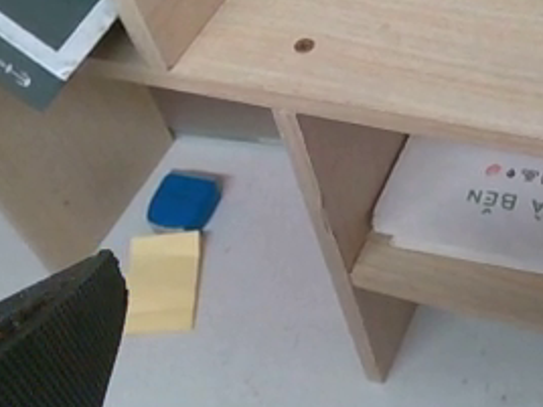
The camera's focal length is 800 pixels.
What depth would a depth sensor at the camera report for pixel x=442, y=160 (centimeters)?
41.0 cm, roughly.
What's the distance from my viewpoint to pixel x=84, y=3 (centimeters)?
I'd say 31.4 cm.
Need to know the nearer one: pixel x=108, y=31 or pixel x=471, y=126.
Pixel x=471, y=126.
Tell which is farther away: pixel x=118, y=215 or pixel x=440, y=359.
It would be pixel x=118, y=215.
